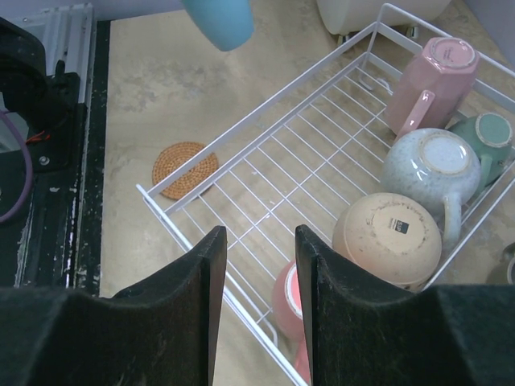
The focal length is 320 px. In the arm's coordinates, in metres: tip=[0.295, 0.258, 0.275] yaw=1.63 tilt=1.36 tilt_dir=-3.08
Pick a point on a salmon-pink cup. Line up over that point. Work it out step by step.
Salmon-pink cup: pixel (286, 305)
Spot straight below the gripper: (270, 306)
Error right in the picture ~ 0.016 m
Error up in the picture ~ -0.018 m
Picture right, in the arm's axes = (cos(yaw), sin(yaw)) = (cos(1.63), sin(1.63)) = (-0.059, 0.998)
Picture up, in the arm's axes = (-sin(yaw), cos(yaw)) = (-0.998, -0.059)
Move = error right * picture right + error up * picture up = 0.016 * (-0.059, 0.998) + (-0.018) * (-0.998, -0.059) = (0.017, 0.017) m
Target = tip + move = (0.295, 0.258) + (0.017, 0.017) = (0.312, 0.275) m
Distance to move = sqrt(0.017**2 + 0.017**2) = 0.024 m
Lined up to begin with (within 0.02 m)? 0.024 >= 0.02, so no
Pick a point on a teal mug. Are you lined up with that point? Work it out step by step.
Teal mug: pixel (487, 132)
Spot straight below the gripper: (270, 306)
Error right in the picture ~ 0.254 m
Error up in the picture ~ 0.173 m
Picture right, in the arm's axes = (cos(yaw), sin(yaw)) = (cos(1.63), sin(1.63)) = (-0.059, 0.998)
Picture up, in the arm's axes = (-sin(yaw), cos(yaw)) = (-0.998, -0.059)
Move = error right * picture right + error up * picture up = 0.254 * (-0.059, 0.998) + 0.173 * (-0.998, -0.059) = (-0.188, 0.243) m
Target = tip + move = (0.295, 0.258) + (-0.188, 0.243) = (0.107, 0.501) m
Distance to move = sqrt((-0.188)**2 + 0.243**2) = 0.307 m
Lined up (within 0.02 m)? 0.307 >= 0.02, so no
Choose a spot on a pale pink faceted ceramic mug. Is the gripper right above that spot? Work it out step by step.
Pale pink faceted ceramic mug: pixel (437, 80)
Spot straight below the gripper: (270, 306)
Error right in the picture ~ 0.190 m
Error up in the picture ~ 0.216 m
Picture right, in the arm's axes = (cos(yaw), sin(yaw)) = (cos(1.63), sin(1.63)) = (-0.059, 0.998)
Picture up, in the arm's axes = (-sin(yaw), cos(yaw)) = (-0.998, -0.059)
Move = error right * picture right + error up * picture up = 0.190 * (-0.059, 0.998) + 0.216 * (-0.998, -0.059) = (-0.227, 0.177) m
Target = tip + move = (0.295, 0.258) + (-0.227, 0.177) = (0.068, 0.435) m
Distance to move = sqrt((-0.227)**2 + 0.177**2) = 0.288 m
Lined up (within 0.02 m)? 0.288 >= 0.02, so no
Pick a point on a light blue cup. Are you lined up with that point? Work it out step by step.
Light blue cup: pixel (224, 20)
Spot straight below the gripper: (270, 306)
Error right in the picture ~ -0.052 m
Error up in the picture ~ 0.329 m
Picture right, in the arm's axes = (cos(yaw), sin(yaw)) = (cos(1.63), sin(1.63)) = (-0.059, 0.998)
Picture up, in the arm's axes = (-sin(yaw), cos(yaw)) = (-0.998, -0.059)
Move = error right * picture right + error up * picture up = -0.052 * (-0.059, 0.998) + 0.329 * (-0.998, -0.059) = (-0.325, -0.071) m
Target = tip + move = (0.295, 0.258) + (-0.325, -0.071) = (-0.030, 0.187) m
Distance to move = sqrt((-0.325)**2 + (-0.071)**2) = 0.333 m
Lined up (within 0.02 m)? 0.333 >= 0.02, so no
